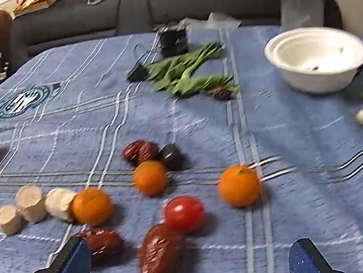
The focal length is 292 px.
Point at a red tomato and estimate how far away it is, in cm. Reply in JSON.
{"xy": [185, 213], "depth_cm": 21.2}
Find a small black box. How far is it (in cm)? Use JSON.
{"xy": [173, 40], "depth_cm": 52.6}
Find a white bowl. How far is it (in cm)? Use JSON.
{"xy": [316, 59], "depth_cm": 41.0}
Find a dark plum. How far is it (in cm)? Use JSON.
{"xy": [172, 156], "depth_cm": 28.0}
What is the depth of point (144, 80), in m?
0.47
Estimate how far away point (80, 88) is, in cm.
48.2
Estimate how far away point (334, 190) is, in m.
0.24
